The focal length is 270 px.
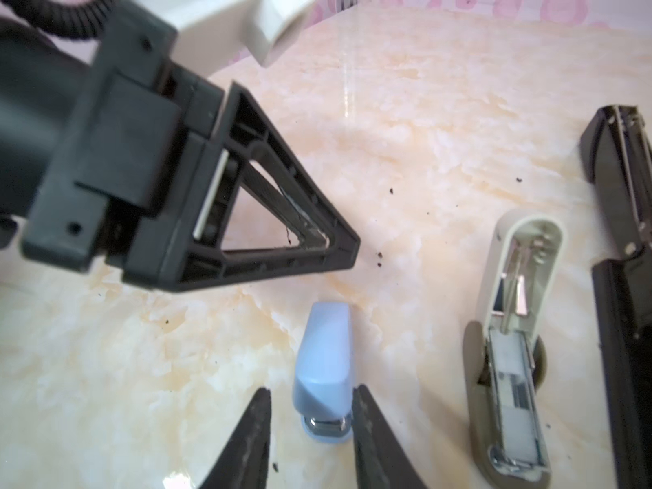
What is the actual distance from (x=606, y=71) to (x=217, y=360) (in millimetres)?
462

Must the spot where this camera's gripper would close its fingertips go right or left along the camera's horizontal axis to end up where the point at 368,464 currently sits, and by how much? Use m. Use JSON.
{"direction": "right", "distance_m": 0.017}

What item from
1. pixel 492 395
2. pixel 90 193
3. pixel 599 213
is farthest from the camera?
pixel 599 213

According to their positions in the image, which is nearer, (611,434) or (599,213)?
(611,434)

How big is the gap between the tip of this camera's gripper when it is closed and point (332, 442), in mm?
58

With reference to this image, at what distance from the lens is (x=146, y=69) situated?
6.6cm

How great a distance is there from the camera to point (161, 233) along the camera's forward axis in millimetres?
76

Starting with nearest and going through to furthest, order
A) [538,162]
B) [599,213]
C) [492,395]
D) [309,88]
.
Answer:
[492,395] < [599,213] < [538,162] < [309,88]

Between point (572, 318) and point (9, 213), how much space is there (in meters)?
0.256

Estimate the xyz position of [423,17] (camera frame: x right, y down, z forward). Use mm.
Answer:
(164, -360, 475)

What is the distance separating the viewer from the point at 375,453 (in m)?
0.065

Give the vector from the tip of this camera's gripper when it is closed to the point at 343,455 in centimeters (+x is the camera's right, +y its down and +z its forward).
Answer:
(1.5, 4.4, 3.8)

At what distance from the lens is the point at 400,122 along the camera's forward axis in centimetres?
29.5

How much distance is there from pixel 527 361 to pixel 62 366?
26.7cm

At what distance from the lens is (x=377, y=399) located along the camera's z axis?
14.4 centimetres

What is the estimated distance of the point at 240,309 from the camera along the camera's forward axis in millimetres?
182

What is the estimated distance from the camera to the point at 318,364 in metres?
0.096

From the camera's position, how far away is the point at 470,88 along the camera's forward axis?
0.322 meters

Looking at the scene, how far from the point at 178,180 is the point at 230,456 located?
0.069m

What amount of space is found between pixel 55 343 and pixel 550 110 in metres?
0.458

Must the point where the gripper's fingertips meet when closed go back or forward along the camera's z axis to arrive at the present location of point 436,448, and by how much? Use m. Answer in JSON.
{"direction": "forward", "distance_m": 0.037}

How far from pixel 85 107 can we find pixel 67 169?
0.047 ft

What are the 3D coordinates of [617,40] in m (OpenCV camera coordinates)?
(0.350, -0.232, 0.354)

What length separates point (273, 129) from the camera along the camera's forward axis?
0.096m

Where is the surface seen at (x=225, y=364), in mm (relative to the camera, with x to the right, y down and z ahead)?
(-61, 68, 161)

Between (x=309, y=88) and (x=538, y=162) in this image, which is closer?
(x=538, y=162)

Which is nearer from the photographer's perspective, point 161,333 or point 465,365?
point 465,365
